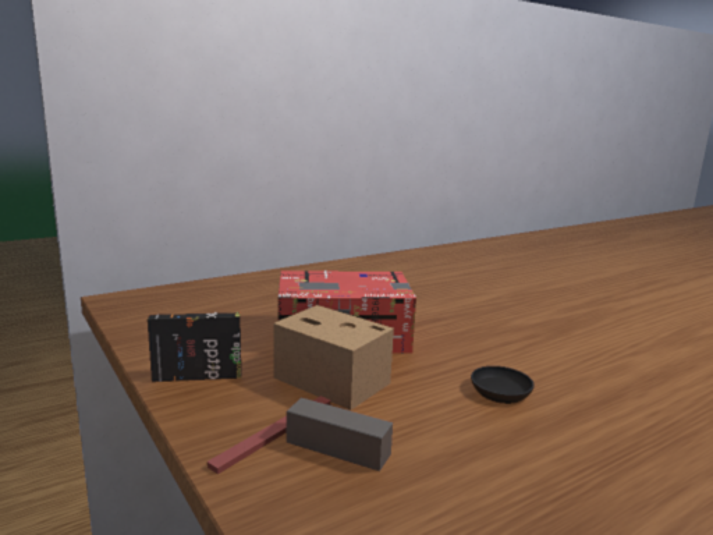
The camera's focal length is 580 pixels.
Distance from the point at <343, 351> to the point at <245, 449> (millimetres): 135 millimeters
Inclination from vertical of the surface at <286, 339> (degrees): 0°
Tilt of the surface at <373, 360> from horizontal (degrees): 90°
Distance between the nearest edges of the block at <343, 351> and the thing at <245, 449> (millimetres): 6 millimeters
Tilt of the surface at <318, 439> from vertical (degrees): 0°
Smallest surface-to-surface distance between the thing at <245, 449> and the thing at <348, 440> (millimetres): 6 millimeters
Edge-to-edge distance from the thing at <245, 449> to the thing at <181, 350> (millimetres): 100 millimeters
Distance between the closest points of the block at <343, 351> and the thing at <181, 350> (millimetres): 37 millimeters
